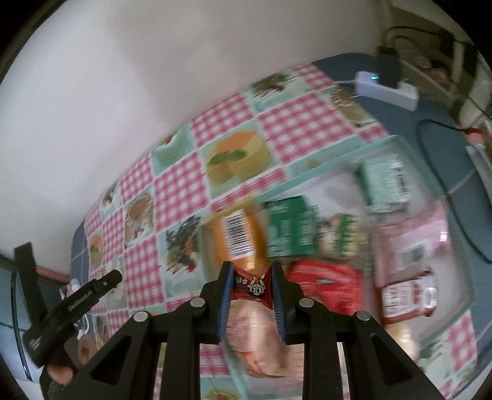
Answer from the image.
Query: Ignoring left and right, is the white power strip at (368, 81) up or down from the barcode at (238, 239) in the picture?
Result: up
Query: left or right: which way does the white power strip go to reach the barcode?
Result: left
Query: Which side is the white power strip on compared to the small red candy wrapper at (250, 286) in the image, right or left?
Result: right
Query: Does the white power strip need to move down or up in the image so that it reaches the small red candy wrapper?
Result: down
Query: Does the barcode come in wider than 11mm?
Result: Yes.
Query: would the white power strip travel farther from the camera or closer to it on its way to the small red candy wrapper?
Result: closer
Query: In camera depth, does carrying the small red candy wrapper to the barcode take it farther from the lens or closer to the lens?
Result: farther
